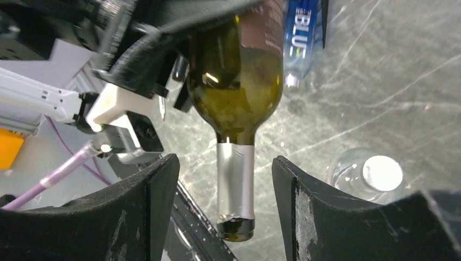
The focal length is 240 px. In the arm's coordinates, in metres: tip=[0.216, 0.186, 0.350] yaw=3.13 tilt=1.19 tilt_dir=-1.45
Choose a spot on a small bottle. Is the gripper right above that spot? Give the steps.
Small bottle: at (365, 174)
Where the gripper would land: (236, 164)
Offset right in the image ~ 0.098 m
Offset up in the image ~ -0.001 m
Image right, in the arm's axes = (cos(yaw), sin(yaw)) = (cos(3.13), sin(3.13)) = (-1.000, 0.012)
Image up, in the arm's axes = (-sin(yaw), cos(yaw)) = (-0.012, -1.000)
Move = offset right * image right + offset up * image up = 0.098 * (-1.000, 0.012) + (-0.001) * (-0.012, -1.000) = (-0.098, 0.002) m
New position = tip + move = (0.216, 0.186) + (-0.098, 0.002) = (0.118, 0.188) m
Length of the move = sqrt((-0.098)**2 + 0.002**2) = 0.098 m
Lined up (within 0.02 m)? 0.098 >= 0.02, so no
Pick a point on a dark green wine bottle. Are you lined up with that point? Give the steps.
Dark green wine bottle: at (236, 73)
Where the gripper would land: (236, 164)
Offset right in the image ~ 0.007 m
Offset up in the image ~ 0.060 m
Image right, in the arm's axes = (cos(yaw), sin(yaw)) = (cos(3.13), sin(3.13)) = (-1.000, 0.012)
Image up, in the arm's axes = (-sin(yaw), cos(yaw)) = (-0.012, -1.000)
Move = offset right * image right + offset up * image up = 0.007 * (-1.000, 0.012) + 0.060 * (-0.012, -1.000) = (-0.008, -0.060) m
New position = tip + move = (0.216, 0.186) + (-0.008, -0.060) = (0.208, 0.126) m
Length of the move = sqrt((-0.008)**2 + (-0.060)**2) = 0.061 m
Lined up (within 0.02 m)? 0.061 >= 0.02, so no
